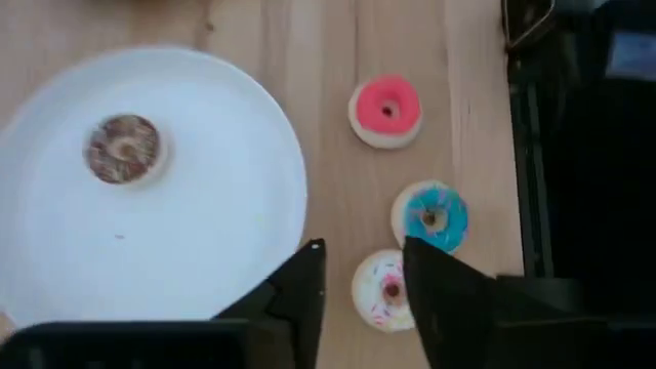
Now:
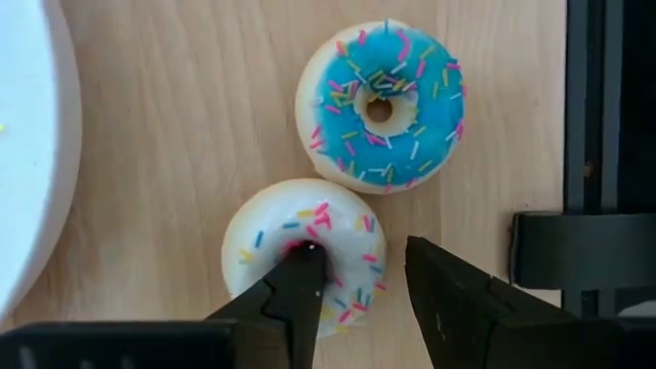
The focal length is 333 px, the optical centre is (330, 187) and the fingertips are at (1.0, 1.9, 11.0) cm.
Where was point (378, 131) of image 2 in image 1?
[430, 229]
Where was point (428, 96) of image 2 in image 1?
[452, 215]
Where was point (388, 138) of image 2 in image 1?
[435, 232]
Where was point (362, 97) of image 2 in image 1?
[423, 214]
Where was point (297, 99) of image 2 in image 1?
[393, 214]
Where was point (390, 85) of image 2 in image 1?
[435, 210]
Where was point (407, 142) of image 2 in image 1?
[443, 235]
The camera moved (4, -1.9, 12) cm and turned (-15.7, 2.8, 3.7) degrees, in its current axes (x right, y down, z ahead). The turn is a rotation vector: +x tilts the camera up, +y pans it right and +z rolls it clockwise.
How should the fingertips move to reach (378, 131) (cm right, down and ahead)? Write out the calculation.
In image 1: (430, 229)
Lens distortion: small, but the parallax is too slight for a reliable depth
Estimated depth ~ 9.3 cm
Right of the camera = (x - centre x) * depth / focal length = (378 - 330) * 9.3 / 333 = 1.3 cm
Down from the camera = (y - centre y) * depth / focal length = (131 - 187) * 9.3 / 333 = -1.6 cm
Offset = (right, down, depth) - fingertips = (1.3, -1.6, 9.3) - (1.0, 1.9, 11.0) = (0.3, -3.5, -1.7) cm
Between the fingers? no
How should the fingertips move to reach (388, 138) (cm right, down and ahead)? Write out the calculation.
In image 1: (435, 232)
Lens distortion: small, but the parallax is too slight for a reliable depth
Estimated depth ~ 9.2 cm
Right of the camera = (x - centre x) * depth / focal length = (388 - 330) * 9.2 / 333 = 1.6 cm
Down from the camera = (y - centre y) * depth / focal length = (138 - 187) * 9.2 / 333 = -1.4 cm
Offset = (right, down, depth) - fingertips = (1.6, -1.4, 9.2) - (1.0, 1.9, 11.0) = (0.6, -3.3, -1.8) cm
Between the fingers? no
